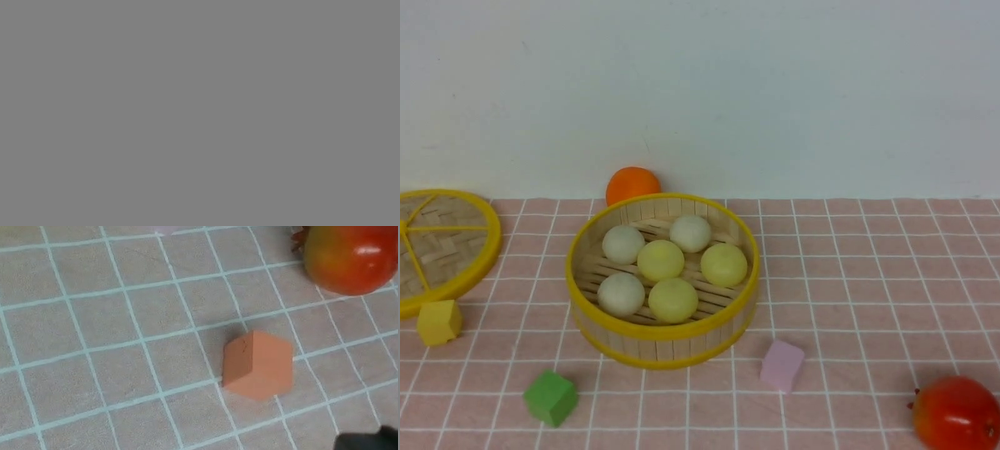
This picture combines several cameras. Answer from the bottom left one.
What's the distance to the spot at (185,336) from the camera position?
Around 494 mm
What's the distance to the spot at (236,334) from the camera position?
Around 523 mm
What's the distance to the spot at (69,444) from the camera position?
Around 420 mm
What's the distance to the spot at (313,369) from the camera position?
Around 560 mm
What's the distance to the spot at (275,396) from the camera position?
Around 526 mm
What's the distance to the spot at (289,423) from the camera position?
Around 525 mm
